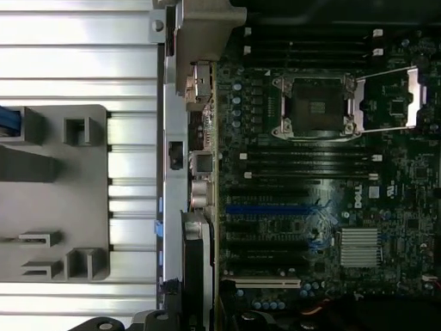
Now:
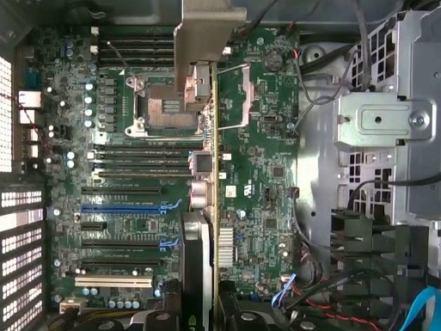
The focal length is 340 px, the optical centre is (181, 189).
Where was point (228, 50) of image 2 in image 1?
[380, 52]
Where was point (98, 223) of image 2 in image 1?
[243, 223]
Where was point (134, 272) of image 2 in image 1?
[281, 273]
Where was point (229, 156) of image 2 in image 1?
[379, 158]
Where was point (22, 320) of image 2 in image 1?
hidden
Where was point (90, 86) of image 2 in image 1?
[239, 86]
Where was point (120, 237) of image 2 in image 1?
[265, 238]
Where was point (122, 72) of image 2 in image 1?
[268, 73]
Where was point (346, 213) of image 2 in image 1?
out of view
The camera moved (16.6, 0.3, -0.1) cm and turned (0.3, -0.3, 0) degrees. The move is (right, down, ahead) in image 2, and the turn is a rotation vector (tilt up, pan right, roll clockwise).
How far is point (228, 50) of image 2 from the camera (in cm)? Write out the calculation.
Same point in image 1: (380, 52)
Lens distortion: small
Corrected for the turn = (380, 52) rotated by (-0.3, 0.3, 0) degrees = (382, 54)
Parallax in x = 382 - 228 = 154 px
Pixels from centre = 382 - 181 = 201 px
Depth = (focal length · move right - pixels from centre · move ahead) / parallax = (340 · 16.6 - 201 · (-0.1)) / 154 = (5644 - (-20.1)) / 154 = 5664.1 / 154 = 36.8 cm
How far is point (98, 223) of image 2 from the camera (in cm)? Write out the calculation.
Same point in image 1: (243, 223)
Lens distortion: small
Corrected for the turn = (243, 223) rotated by (-0.3, 0.3, 0) degrees = (245, 225)
Parallax in x = 245 - 98 = 147 px
Pixels from centre = 245 - 181 = 64 px
Depth = (focal length · move right - pixels from centre · move ahead) / parallax = (340 · 16.6 - 64 · (-0.1)) / 147 = (5644 - (-6.4)) / 147 = 5650.4 / 147 = 38.4 cm
